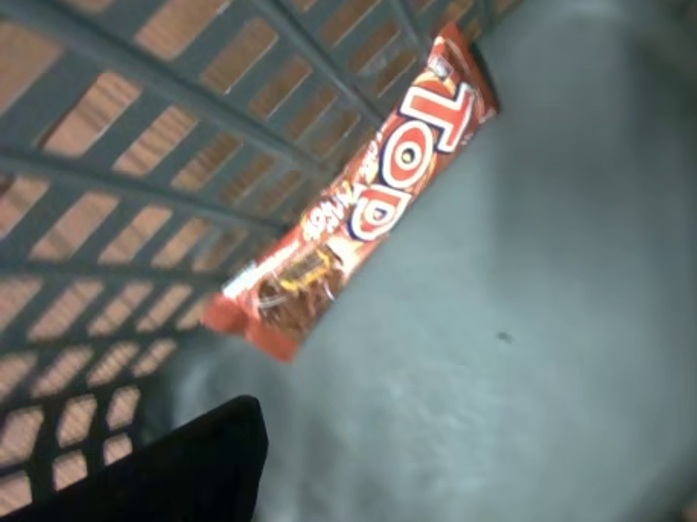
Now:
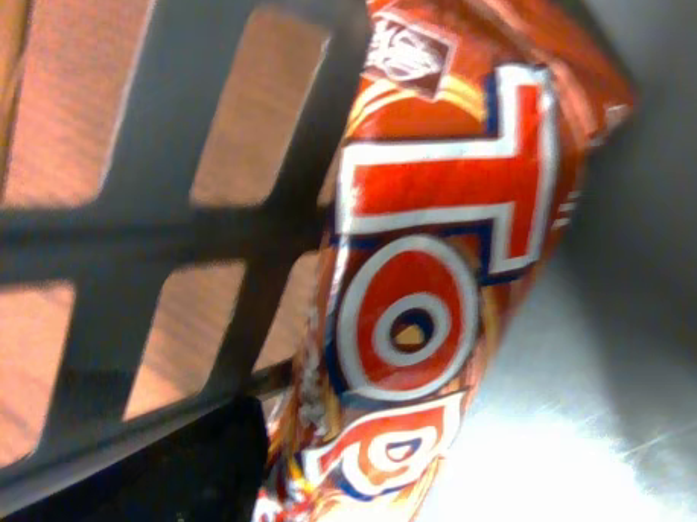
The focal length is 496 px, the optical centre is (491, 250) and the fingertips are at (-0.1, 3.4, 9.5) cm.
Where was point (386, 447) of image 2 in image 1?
[374, 208]
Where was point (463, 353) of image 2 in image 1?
[419, 175]
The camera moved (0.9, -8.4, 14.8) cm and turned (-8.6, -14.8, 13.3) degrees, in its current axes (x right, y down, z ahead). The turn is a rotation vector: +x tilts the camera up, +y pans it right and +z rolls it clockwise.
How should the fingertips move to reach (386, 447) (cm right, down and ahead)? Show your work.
Match in image 1: (374, 208)
Lens distortion: small
With the camera's turn undone = (374, 208) rotated by (8.6, 14.8, -13.3) degrees = (487, 147)
Shift in y = 147 - 447 = -300 px
Pixels from centre = 147 - 250 = -103 px
Depth = (focal length · move down - pixels from centre · move ahead) / shift = (496 · (-8.4) - (-103) · 14.8) / (-300) = (-4166.4 - (-1524.4)) / (-300) = -2642 / (-300) = 8.8 cm
Right of the camera = (x - centre x) · depth / focal length = (386 - 491) · 8.8 / 496 = -1.9 cm
Down from the camera = (y - centre y) · depth / focal length = (447 - 250) · 8.8 / 496 = 3.5 cm
Offset = (right, down, depth) - fingertips = (-1.9, 3.5, 8.8) - (-0.1, 3.4, 9.5) = (-1.8, 0.1, -0.7) cm
Between the fingers? yes
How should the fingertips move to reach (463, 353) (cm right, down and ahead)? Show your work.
Match in image 1: (419, 175)
Lens distortion: small
With the camera's turn undone = (419, 175) rotated by (8.6, 14.8, -13.3) degrees = (522, 102)
Shift in y = 102 - 353 = -251 px
Pixels from centre = 102 - 250 = -148 px
Depth = (focal length · move down - pixels from centre · move ahead) / shift = (496 · (-8.4) - (-148) · 14.8) / (-251) = (-4166.4 - (-2190.4)) / (-251) = -1976 / (-251) = 7.9 cm
Right of the camera = (x - centre x) · depth / focal length = (463 - 491) · 7.9 / 496 = -0.4 cm
Down from the camera = (y - centre y) · depth / focal length = (353 - 250) · 7.9 / 496 = 1.6 cm
Offset = (right, down, depth) - fingertips = (-0.4, 1.6, 7.9) - (-0.1, 3.4, 9.5) = (-0.3, -1.8, -1.6) cm
Between the fingers? no
